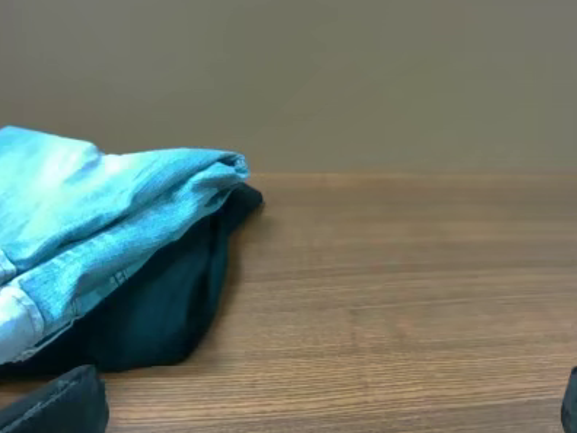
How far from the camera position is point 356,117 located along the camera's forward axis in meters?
0.596

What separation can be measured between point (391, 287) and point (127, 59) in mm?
390

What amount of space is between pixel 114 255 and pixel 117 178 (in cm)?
10.5

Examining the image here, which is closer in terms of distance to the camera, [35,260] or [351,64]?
[35,260]

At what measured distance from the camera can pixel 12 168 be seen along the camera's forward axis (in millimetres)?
428

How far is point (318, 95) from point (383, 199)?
0.150 metres

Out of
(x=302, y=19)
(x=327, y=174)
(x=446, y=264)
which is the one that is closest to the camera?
(x=446, y=264)

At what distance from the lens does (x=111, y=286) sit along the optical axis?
12.90 inches

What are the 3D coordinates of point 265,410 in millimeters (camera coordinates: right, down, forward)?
(-14, 122, 298)

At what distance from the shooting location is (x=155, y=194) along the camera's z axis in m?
0.387

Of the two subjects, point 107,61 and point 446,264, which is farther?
point 107,61

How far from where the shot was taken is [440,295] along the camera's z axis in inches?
15.77

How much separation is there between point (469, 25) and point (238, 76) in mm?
280

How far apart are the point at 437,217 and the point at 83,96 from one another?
17.01 inches

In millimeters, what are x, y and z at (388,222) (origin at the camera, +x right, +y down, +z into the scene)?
(110, 6, 512)

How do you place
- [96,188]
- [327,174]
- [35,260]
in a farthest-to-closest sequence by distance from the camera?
[327,174]
[96,188]
[35,260]

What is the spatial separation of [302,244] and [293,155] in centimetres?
18.4

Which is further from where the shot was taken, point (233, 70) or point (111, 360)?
point (233, 70)

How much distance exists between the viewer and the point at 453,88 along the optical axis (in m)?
0.578

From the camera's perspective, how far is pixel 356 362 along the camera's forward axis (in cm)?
33.3

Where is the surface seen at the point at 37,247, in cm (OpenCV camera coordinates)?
(-15.3, 1.9, 30.7)

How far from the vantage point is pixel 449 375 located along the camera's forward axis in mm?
321

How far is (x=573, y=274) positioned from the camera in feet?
1.405
